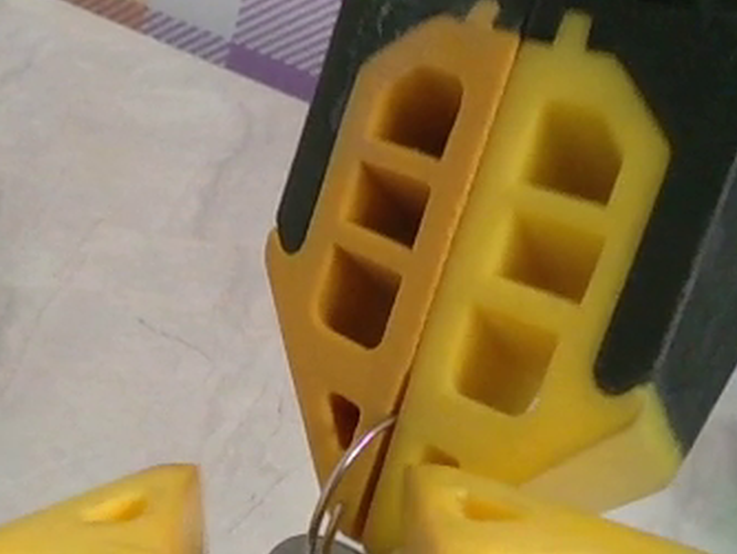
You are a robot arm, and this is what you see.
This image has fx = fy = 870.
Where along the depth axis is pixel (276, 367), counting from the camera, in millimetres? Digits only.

450

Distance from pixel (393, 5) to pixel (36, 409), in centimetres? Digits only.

32.7

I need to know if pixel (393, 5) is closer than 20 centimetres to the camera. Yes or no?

yes

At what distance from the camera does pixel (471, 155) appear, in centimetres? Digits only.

9.8

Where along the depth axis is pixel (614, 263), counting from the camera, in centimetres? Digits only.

9.1

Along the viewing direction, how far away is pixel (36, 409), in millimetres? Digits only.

381

